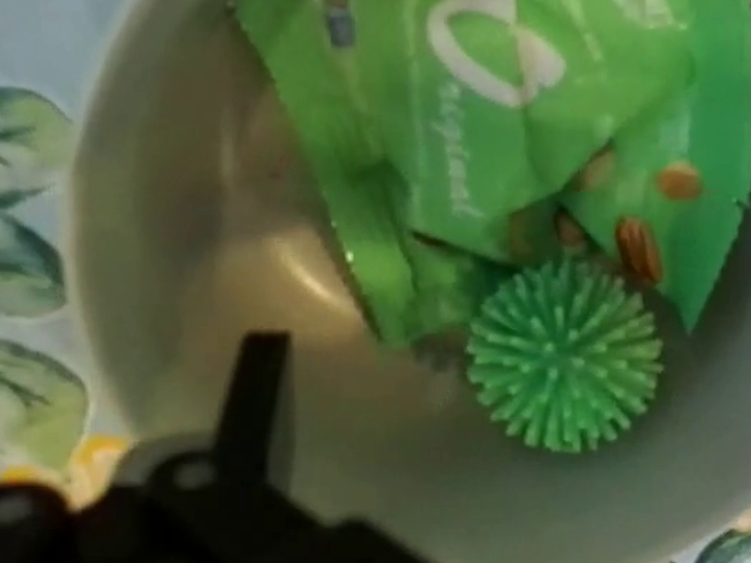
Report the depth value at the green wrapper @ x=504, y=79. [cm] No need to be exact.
Looks like 18 cm.
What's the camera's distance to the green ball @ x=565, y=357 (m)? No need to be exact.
0.20 m or so.
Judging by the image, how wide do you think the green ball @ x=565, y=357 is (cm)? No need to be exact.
Around 4 cm across.
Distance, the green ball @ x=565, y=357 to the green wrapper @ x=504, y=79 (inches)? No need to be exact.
Roughly 2 in in a straight line.
